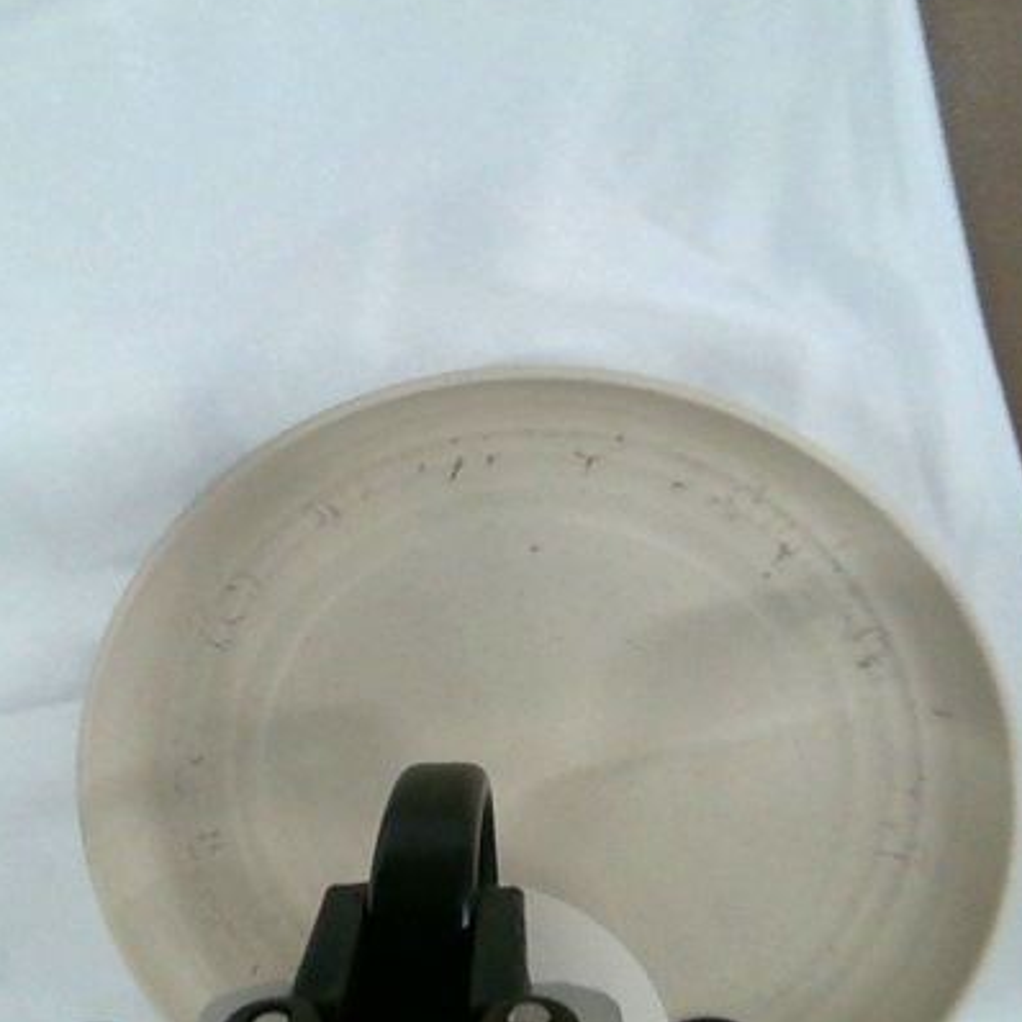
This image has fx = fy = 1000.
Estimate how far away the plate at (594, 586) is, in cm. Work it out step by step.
Physical size ~ 22.9 cm
Edge pixels: (95, 672), (1013, 758)
Size in pixels = sqrt((1013 - 95)**2 + (758 - 672)**2) = 922 px
Distance = focal length * physical size / size in pixels = 1000 * 22.9 / 922 = 24.8 cm
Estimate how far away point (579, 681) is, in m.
0.254
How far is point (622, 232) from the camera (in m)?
0.226
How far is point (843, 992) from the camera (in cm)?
26.1
